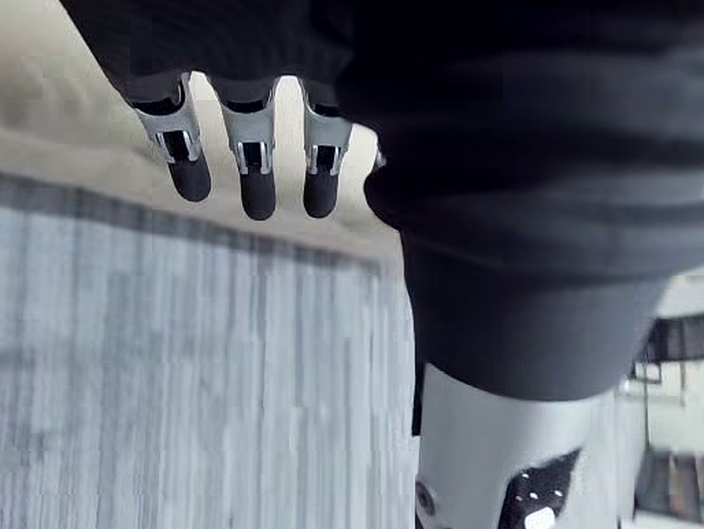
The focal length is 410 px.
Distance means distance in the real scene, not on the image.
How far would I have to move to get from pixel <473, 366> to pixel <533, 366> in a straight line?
~0.4 inches.
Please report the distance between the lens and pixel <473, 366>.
~3.1 inches.
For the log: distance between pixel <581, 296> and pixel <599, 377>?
~0.8 inches.
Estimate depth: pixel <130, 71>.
~3.5 inches.
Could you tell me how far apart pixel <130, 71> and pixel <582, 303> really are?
~3.9 inches.
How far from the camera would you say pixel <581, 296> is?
~2.6 inches.
